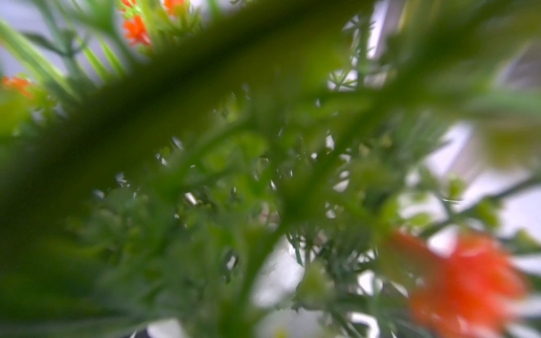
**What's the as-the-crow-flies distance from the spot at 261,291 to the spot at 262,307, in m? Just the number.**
0.007

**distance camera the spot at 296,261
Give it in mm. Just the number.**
97

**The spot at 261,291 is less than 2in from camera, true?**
Nope.

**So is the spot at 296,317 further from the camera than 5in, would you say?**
Nope.

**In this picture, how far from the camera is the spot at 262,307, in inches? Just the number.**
2.6

